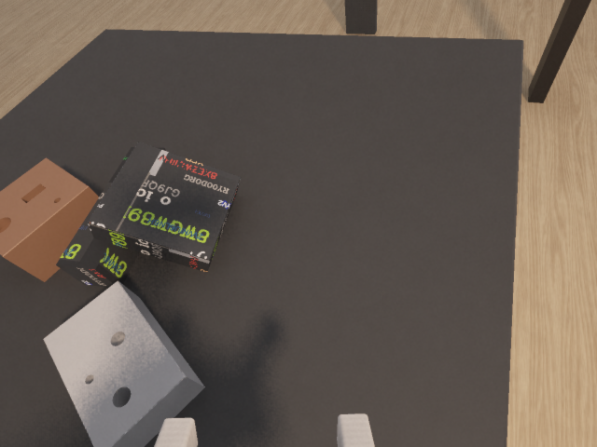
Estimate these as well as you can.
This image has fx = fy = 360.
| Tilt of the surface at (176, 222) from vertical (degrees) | 64 |
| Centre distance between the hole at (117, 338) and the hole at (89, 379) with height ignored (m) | 0.024 |
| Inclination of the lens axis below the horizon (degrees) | 53 |
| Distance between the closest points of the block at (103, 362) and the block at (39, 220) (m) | 0.073 |
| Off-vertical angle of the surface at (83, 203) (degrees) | 0 |
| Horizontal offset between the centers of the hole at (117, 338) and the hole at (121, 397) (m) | 0.034 |
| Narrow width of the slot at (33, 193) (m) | 0.010 |
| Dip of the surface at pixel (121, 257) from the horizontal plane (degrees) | 90 |
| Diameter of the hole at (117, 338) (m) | 0.009 |
